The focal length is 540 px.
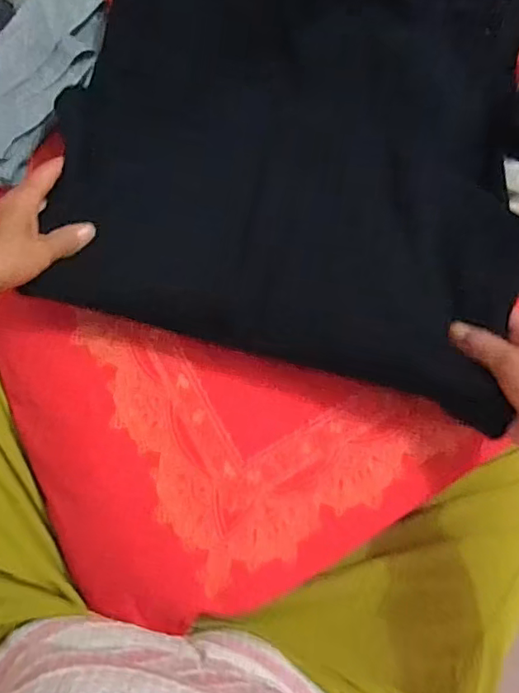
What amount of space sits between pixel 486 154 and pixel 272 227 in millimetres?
223

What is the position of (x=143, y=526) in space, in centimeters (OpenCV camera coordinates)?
(-9.7, 14.2, 44.6)

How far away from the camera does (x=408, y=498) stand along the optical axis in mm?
483

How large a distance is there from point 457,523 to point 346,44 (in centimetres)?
46.1

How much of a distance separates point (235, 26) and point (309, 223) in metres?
0.208

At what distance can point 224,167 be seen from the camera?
1.594 feet

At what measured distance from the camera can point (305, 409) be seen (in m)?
0.481

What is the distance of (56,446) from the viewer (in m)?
0.453

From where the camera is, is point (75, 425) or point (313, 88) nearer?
point (75, 425)

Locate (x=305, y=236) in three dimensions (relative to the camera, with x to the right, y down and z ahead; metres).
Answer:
(0.039, -0.102, 0.486)

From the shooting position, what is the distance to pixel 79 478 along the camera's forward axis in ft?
1.477

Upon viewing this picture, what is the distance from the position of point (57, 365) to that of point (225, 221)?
0.650 feet

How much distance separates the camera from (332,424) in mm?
481

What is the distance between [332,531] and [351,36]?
46.0 centimetres

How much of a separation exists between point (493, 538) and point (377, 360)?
0.182 m

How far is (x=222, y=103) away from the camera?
0.490 m

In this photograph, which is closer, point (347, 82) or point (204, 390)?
point (204, 390)

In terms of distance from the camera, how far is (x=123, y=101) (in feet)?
1.533

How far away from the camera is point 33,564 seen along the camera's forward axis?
46.2 cm

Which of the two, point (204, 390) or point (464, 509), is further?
point (464, 509)

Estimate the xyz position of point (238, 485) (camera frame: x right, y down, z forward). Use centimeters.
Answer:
(-2.1, 11.0, 45.8)
